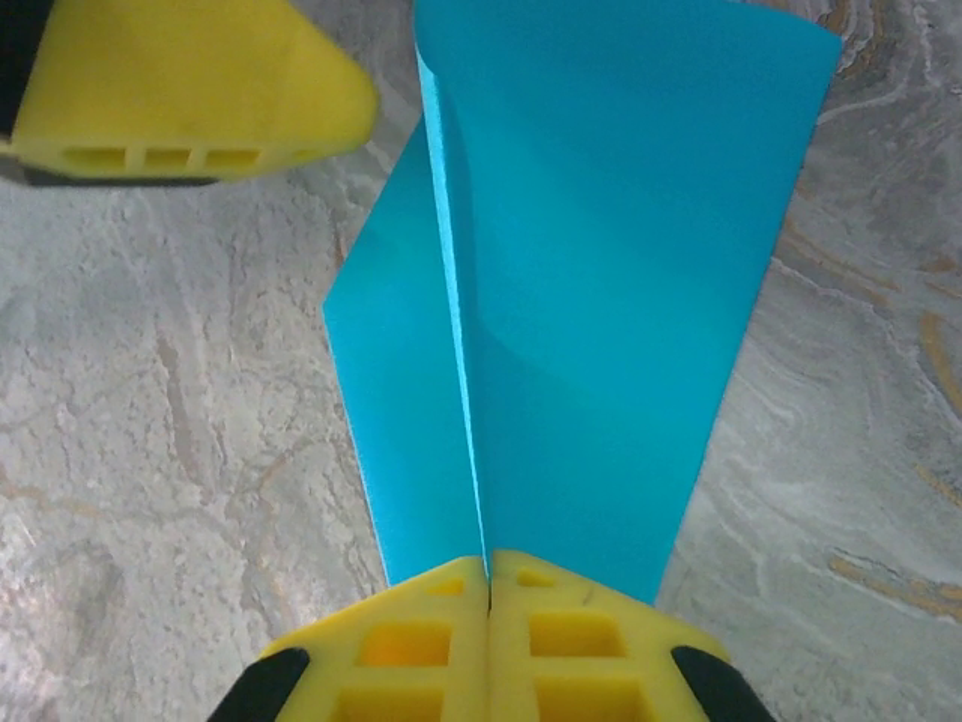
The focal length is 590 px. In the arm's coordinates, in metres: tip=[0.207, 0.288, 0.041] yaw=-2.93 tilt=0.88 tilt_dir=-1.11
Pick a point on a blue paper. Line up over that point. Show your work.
Blue paper: at (617, 142)
Going straight down, the gripper lands at: (526, 588)
Error right in the image ≈ 0.029 m
Error up in the image ≈ 0.097 m
Image right, in the arm's axes = (cos(yaw), sin(yaw)) = (cos(-2.93), sin(-2.93)) = (-0.978, -0.210)
Image up, in the arm's axes = (-sin(yaw), cos(yaw)) = (0.210, -0.978)
Move = error right · image right + error up · image up = 0.029 · (-0.978, -0.210) + 0.097 · (0.210, -0.978) = (-0.008, -0.101) m
Target = tip + move = (0.207, 0.288) + (-0.008, -0.101) = (0.199, 0.187) m
Length of the move = √((-0.008)² + (-0.101)²) = 0.101 m
Lined up before the move (within 0.02 m)? 0.101 ≥ 0.02, so no
